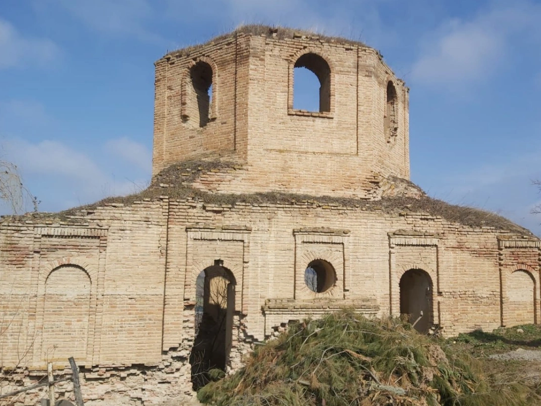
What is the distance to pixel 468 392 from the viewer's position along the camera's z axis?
8.17 m

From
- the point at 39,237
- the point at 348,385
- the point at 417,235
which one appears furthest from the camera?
the point at 417,235

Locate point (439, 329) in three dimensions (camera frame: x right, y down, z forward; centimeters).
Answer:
(379, 283, 1221)

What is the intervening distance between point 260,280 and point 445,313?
4349 millimetres

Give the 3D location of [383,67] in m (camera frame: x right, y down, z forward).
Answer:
(2.94, -3.55, 14.26)

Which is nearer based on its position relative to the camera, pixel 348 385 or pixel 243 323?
pixel 348 385

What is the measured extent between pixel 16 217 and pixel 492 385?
8.76m

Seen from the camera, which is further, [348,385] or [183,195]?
[183,195]

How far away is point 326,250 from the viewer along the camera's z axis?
38.3 ft

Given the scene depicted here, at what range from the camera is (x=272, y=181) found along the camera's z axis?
12.6m

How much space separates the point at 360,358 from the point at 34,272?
6.05m

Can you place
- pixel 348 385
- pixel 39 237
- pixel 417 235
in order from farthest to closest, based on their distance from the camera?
1. pixel 417 235
2. pixel 39 237
3. pixel 348 385

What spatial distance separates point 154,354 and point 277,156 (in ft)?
17.0

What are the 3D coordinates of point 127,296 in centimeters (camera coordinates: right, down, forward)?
(-275, 180, 1044)

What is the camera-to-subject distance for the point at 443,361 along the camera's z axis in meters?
8.52

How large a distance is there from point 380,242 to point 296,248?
195 centimetres

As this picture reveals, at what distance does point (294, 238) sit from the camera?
1153cm

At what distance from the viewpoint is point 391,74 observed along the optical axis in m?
14.8

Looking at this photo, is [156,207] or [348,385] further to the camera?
[156,207]

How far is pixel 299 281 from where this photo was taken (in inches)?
448

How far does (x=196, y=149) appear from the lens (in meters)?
13.4

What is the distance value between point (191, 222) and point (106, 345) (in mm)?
2845

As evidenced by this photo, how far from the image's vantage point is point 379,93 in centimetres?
1397
